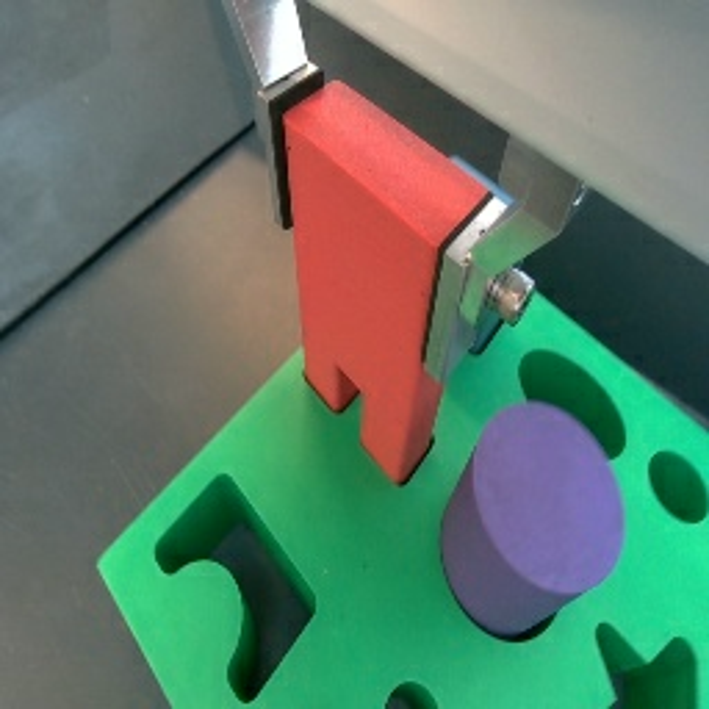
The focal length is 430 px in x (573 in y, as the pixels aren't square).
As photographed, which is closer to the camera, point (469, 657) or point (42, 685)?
point (469, 657)

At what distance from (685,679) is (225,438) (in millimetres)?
203

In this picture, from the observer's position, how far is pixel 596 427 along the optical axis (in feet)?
0.752

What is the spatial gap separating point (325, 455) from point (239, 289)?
14.1cm

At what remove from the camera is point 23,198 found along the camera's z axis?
11.08 inches

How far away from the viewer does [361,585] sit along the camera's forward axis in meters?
0.174

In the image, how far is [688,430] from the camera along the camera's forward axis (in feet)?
0.696

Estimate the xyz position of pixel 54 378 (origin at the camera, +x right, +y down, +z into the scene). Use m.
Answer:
(-0.181, 0.011, 0.266)

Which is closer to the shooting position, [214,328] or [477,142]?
[214,328]

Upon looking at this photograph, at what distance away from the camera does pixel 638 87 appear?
0.061 meters

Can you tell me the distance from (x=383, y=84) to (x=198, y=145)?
0.153 meters

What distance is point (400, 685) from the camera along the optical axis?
0.163 m

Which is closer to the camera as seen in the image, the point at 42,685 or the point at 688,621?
the point at 688,621

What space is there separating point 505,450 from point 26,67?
34.6 cm

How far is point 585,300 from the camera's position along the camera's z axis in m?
0.290

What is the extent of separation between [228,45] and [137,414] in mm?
253

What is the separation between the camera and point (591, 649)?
6.59 inches

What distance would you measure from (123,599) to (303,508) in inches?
2.94

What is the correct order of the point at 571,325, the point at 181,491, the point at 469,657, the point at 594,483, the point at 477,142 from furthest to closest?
the point at 477,142 → the point at 571,325 → the point at 181,491 → the point at 469,657 → the point at 594,483

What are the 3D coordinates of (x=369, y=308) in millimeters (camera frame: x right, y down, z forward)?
(8, -11, 141)

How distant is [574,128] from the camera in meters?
0.069

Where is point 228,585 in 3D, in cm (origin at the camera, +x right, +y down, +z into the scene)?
(-4.7, 6.9, 17.2)

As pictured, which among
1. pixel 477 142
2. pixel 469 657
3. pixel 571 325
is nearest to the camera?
pixel 469 657
